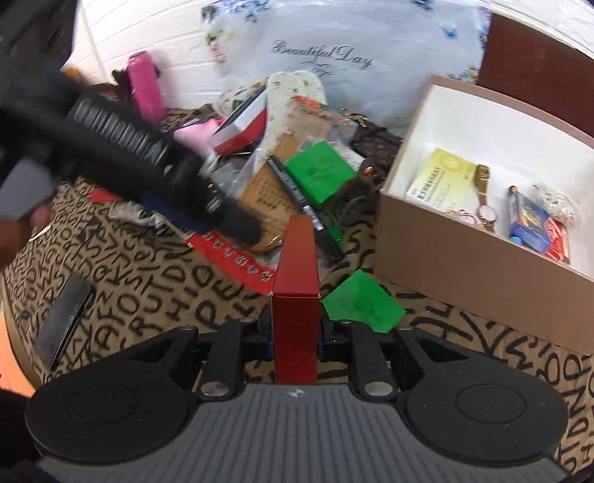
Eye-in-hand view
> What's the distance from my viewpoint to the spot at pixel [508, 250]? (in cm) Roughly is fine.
15 cm from the camera.
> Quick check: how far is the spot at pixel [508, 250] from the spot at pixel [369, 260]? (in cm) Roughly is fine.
Around 15 cm, point to point.
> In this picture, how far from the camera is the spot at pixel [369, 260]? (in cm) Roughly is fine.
28 cm from the camera.
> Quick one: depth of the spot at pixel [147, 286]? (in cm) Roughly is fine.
The depth is 29 cm.
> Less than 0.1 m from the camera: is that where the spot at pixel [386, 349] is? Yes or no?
yes
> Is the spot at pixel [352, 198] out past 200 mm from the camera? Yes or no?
yes
